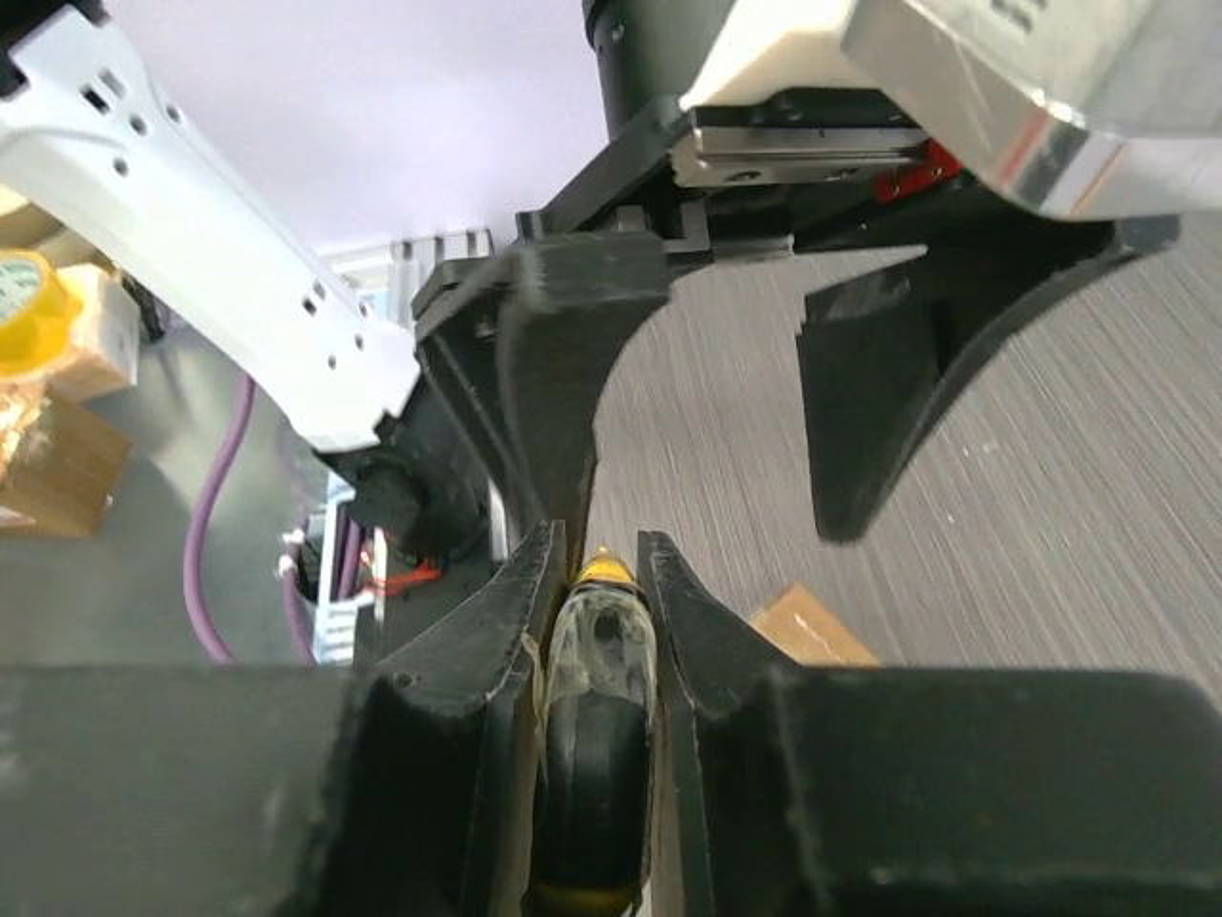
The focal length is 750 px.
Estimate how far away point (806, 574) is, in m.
0.468
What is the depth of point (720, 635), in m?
0.090
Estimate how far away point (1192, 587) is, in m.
0.437
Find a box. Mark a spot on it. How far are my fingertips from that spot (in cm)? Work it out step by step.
Where the fingertips would meet: at (600, 547), depth ≈ 14.9 cm
Box: at (62, 453), depth ≈ 50.3 cm
Forward = object depth - fingertip depth = 50.3 - 14.9 = 35.4 cm
Right of the fingertips ≈ -37.3 cm
Down from the fingertips ≈ -2.1 cm
Distance = √(forward² + right² + down²) = √(35.4² + (-37.3)² + (-2.1)²) = 51.5 cm
